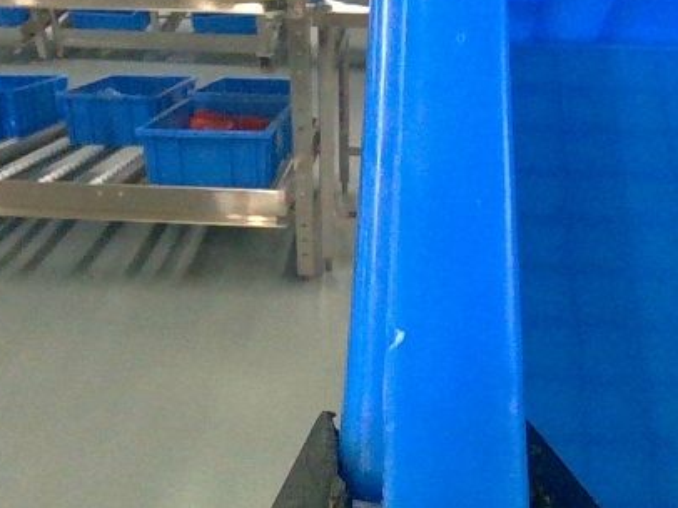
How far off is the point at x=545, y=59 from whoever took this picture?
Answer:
I'd say 0.281 m.
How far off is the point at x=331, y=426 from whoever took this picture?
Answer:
I'd say 0.091 m.
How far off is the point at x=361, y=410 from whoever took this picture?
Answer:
I'd say 0.084 m.
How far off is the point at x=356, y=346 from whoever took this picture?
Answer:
I'd say 0.087 m.
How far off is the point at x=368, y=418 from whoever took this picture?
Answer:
I'd say 0.084 m.
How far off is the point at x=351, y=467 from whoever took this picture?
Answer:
I'd say 0.078 m.
